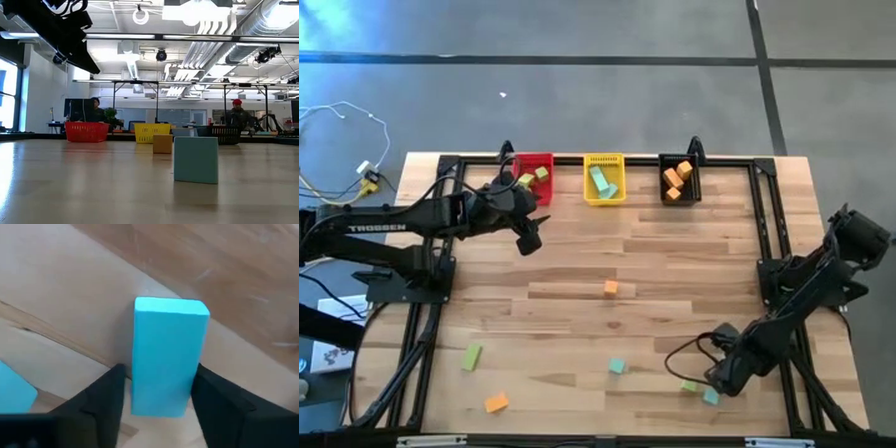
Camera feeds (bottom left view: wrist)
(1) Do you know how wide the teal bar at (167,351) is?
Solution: 2.9 centimeters.
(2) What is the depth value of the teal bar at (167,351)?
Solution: 8.6 centimeters.
